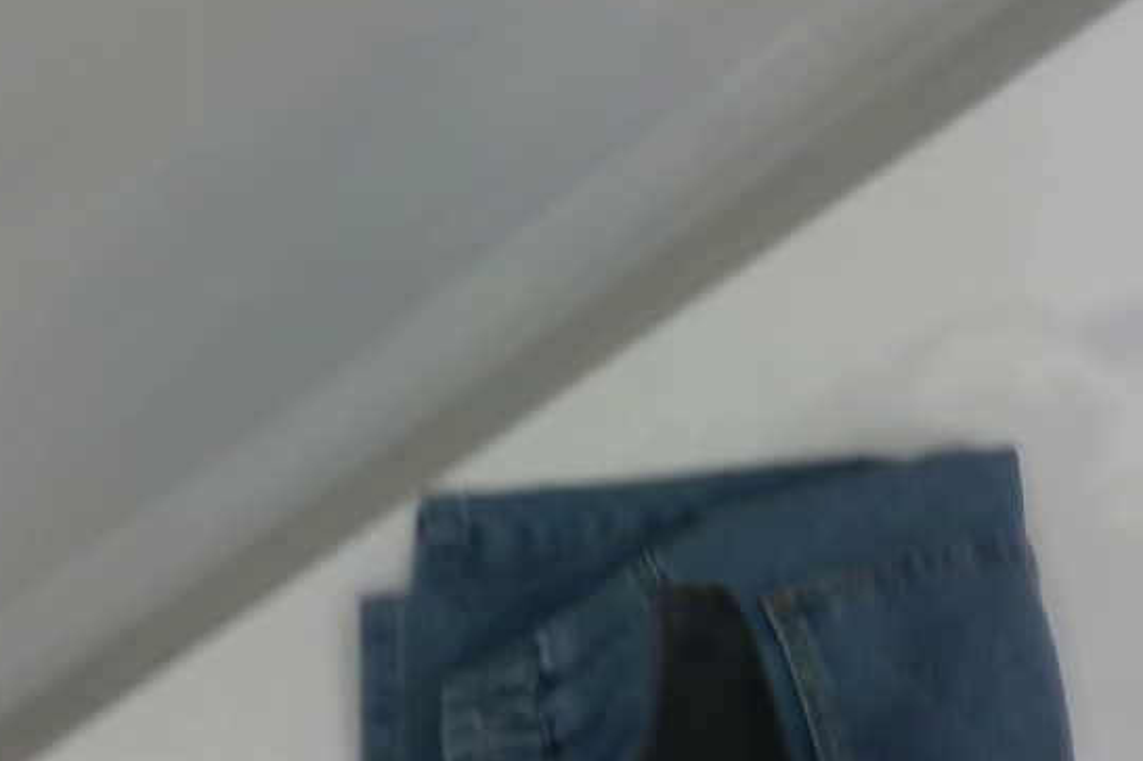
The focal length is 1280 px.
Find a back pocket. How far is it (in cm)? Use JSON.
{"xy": [921, 650], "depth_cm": 50.5}
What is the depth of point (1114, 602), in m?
0.513
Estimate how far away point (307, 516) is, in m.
0.586
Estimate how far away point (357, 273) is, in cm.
52.5
